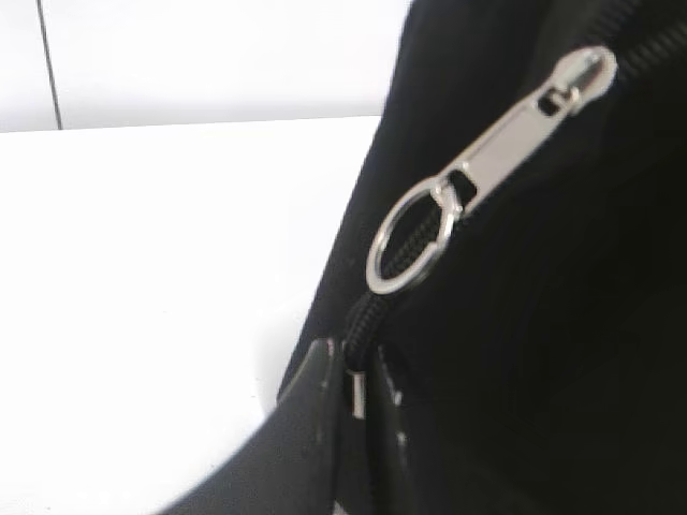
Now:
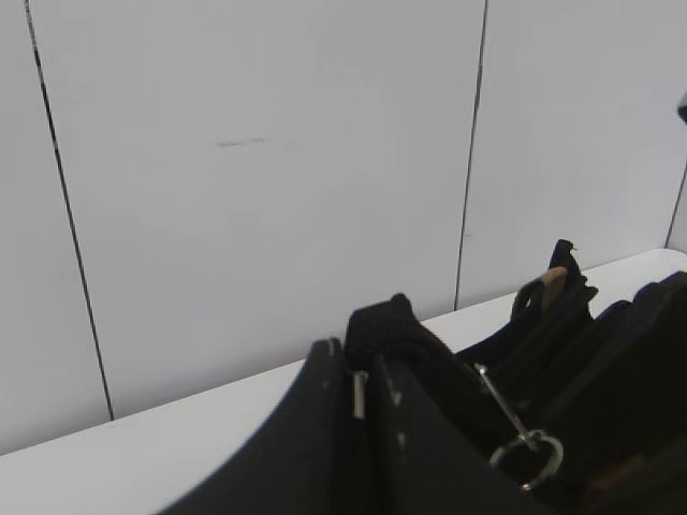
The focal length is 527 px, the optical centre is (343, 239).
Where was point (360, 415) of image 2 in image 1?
on the gripper
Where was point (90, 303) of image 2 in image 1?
out of view
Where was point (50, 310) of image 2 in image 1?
out of view
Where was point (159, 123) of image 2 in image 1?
out of view
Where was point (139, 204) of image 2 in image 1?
out of view
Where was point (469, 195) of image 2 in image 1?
out of view
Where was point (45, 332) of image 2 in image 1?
out of view
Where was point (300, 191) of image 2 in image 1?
out of view
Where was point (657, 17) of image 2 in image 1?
out of view
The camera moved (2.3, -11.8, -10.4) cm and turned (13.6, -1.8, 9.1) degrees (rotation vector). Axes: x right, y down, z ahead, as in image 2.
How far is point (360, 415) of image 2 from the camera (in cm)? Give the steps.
Same point in image 1: it moves with the camera, so can't triangulate
Estimated depth: about 10.1 cm
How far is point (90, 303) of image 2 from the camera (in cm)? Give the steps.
Same point in image 1: out of view, so can't triangulate
Estimated depth: about 44.1 cm
